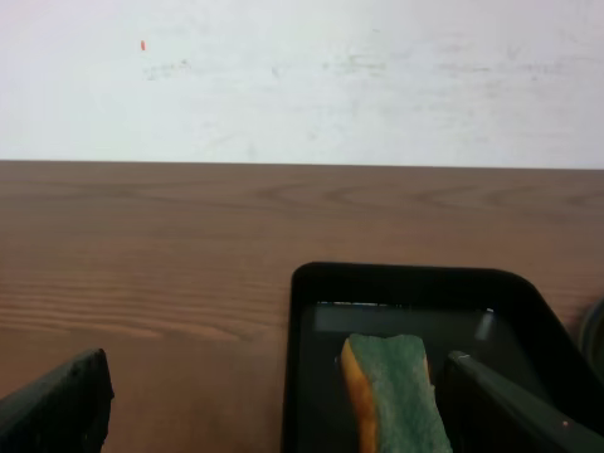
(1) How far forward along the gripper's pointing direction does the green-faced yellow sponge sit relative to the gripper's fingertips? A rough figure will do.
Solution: 122 mm in the pointing direction.
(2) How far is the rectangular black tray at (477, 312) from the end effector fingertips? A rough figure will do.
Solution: 297 mm, roughly.
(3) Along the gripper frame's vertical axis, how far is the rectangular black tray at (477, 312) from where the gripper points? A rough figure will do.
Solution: The gripper should go 140 mm down.
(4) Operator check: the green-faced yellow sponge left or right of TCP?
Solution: That's right.
